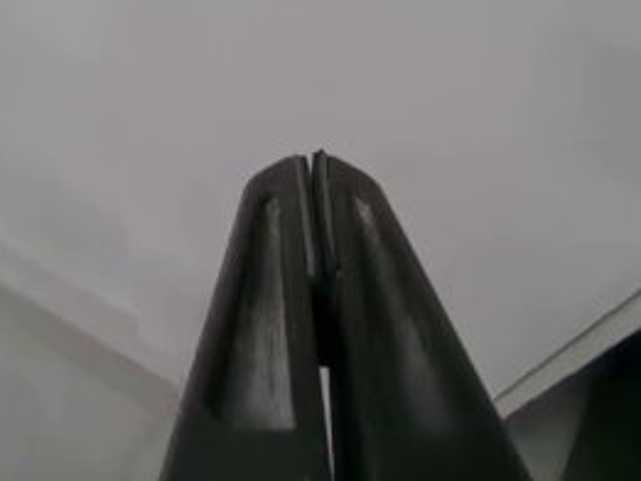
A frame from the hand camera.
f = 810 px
<question>Estimate how far from the lens the spot at pixel (30,388) is.</question>
<answer>35.0 inches</answer>
<question>What's the range from the camera to the spot at pixel (293,20)?</question>
<answer>11.4 inches</answer>
<question>Between the spot at pixel (205,67) and the spot at pixel (568,442), which is nearer the lens?</question>
<answer>The spot at pixel (205,67)</answer>
<question>Depth estimate for the spot at pixel (524,276), please.</question>
<answer>14.3 inches</answer>
